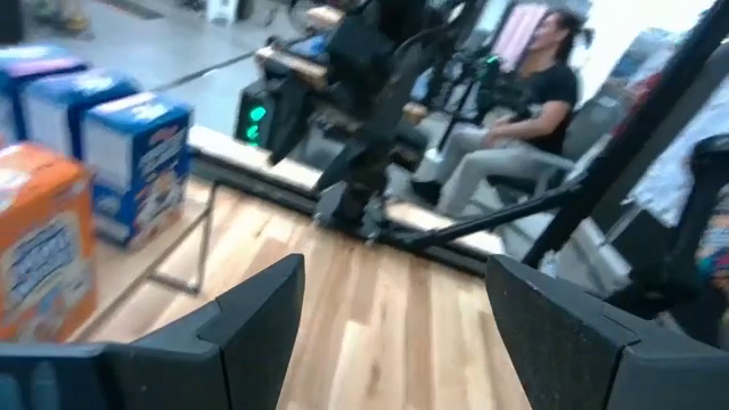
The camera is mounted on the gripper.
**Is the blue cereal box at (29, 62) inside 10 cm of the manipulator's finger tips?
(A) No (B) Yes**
A

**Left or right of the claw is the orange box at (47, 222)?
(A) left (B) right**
A

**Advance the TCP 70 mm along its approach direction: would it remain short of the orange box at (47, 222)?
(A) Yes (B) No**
A

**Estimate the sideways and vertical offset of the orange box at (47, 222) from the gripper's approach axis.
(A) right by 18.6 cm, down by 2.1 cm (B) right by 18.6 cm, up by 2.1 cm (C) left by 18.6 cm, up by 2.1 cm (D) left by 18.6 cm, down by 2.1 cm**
D

